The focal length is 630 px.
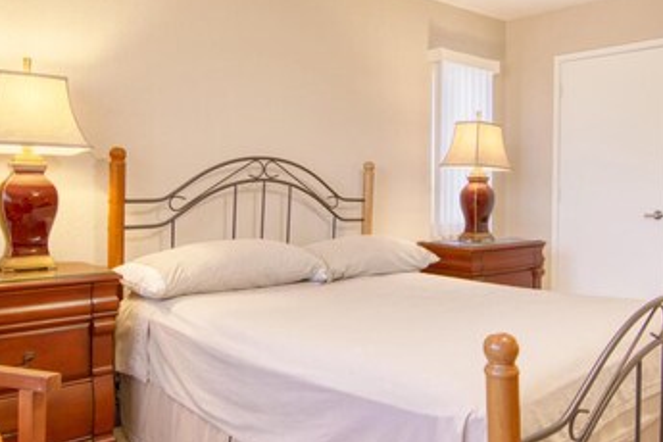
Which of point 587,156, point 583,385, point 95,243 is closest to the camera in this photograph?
point 583,385

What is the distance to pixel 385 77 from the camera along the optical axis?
4.11 metres

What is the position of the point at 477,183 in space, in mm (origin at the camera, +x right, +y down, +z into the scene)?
(993, -256, 4193)

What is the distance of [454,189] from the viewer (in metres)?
4.58

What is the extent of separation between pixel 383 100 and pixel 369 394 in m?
2.78

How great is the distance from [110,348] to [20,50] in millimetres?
1347

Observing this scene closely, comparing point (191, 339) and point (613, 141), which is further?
point (613, 141)

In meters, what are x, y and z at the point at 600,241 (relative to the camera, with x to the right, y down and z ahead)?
(1.93, 0.14, 4.39)

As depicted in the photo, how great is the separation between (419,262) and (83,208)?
5.58 feet

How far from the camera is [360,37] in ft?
13.0

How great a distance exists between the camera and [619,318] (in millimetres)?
2191

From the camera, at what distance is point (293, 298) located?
2.64 m

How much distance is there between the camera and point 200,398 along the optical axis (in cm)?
226

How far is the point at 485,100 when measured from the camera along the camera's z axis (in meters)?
4.76

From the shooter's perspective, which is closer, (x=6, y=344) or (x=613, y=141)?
(x=6, y=344)

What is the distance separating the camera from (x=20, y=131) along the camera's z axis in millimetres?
2529

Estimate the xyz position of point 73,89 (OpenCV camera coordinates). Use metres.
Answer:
(-1.16, -0.61, 2.99)

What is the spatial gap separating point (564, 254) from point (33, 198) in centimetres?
354

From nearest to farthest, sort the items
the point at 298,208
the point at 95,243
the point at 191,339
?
1. the point at 191,339
2. the point at 95,243
3. the point at 298,208

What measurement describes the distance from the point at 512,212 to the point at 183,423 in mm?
3297

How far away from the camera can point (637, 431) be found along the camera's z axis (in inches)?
71.9

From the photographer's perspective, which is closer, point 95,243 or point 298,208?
point 95,243

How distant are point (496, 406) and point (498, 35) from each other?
4.16 m
